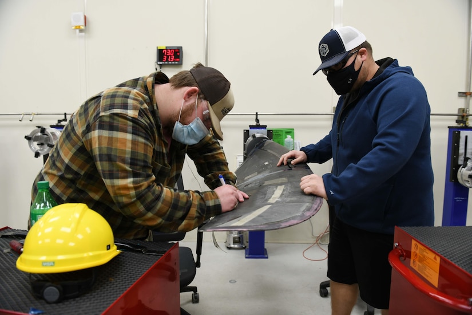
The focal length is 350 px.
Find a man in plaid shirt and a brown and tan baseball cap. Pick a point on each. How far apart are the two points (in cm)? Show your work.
Man in plaid shirt: pixel (146, 152), depth ≈ 105.0 cm
Brown and tan baseball cap: pixel (214, 94), depth ≈ 125.0 cm
Offset in the image plane ≈ 28.6 cm
Depth offset = 125.0 - 105.0 = 20.0 cm
Total distance = √(offset in the image plane² + depth offset²) = √(28.6² + 20.0²) = 34.9 cm
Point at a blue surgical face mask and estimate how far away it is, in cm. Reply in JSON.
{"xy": [189, 129], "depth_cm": 125.4}
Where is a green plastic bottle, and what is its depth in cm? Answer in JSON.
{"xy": [41, 202], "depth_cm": 105.0}
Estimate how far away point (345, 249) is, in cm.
154.4
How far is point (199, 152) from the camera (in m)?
1.551
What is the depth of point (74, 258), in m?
0.760
